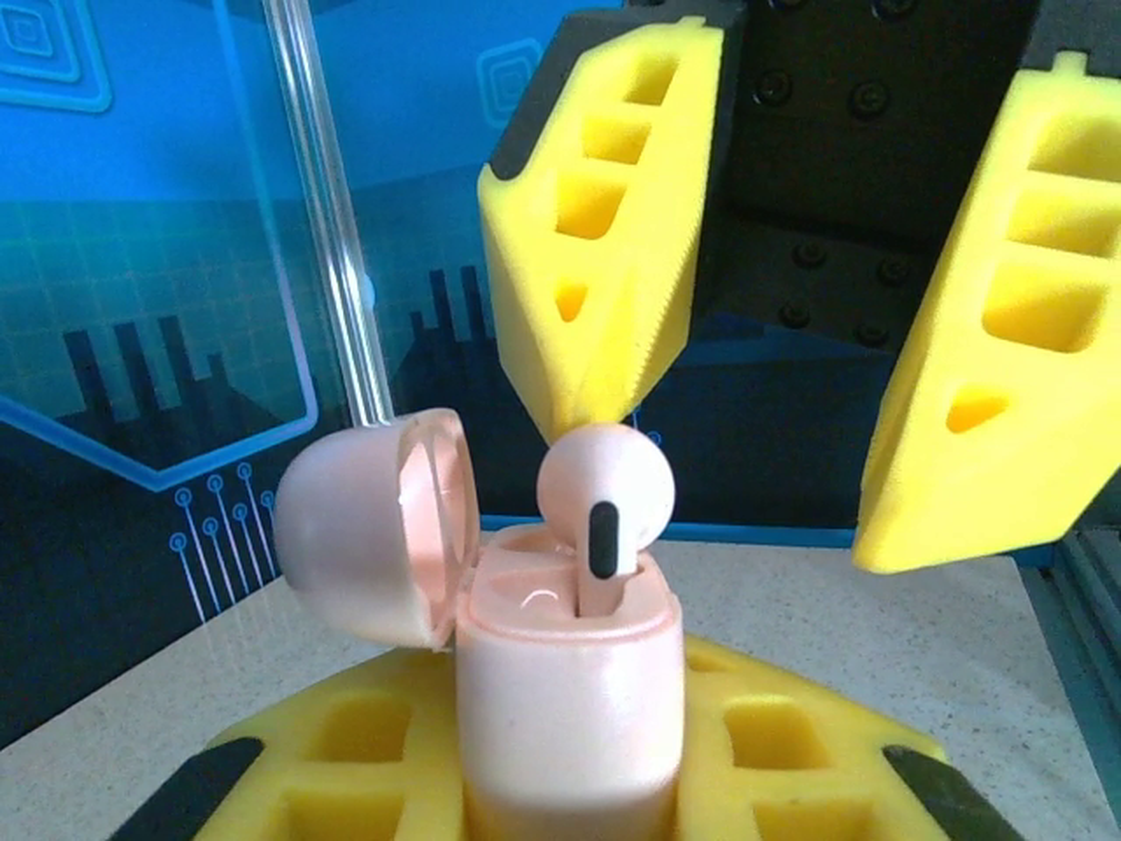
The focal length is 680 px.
Input: Let's figure out how wide the whitish earbud seen at (605, 480) is. Measure in inches. Return JSON.
Output: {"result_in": 0.5}
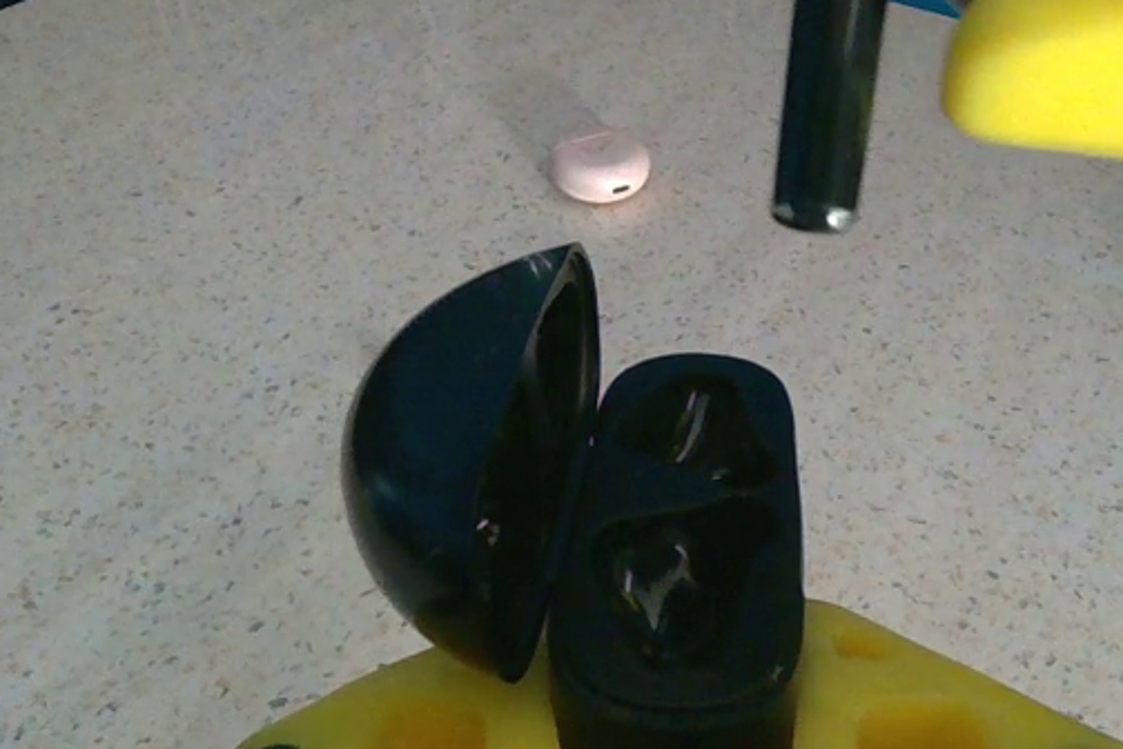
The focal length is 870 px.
Input: Let's figure out how wide the black charging case seen at (518, 502) is. Measure in inches. Return JSON.
Output: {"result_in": 1.7}
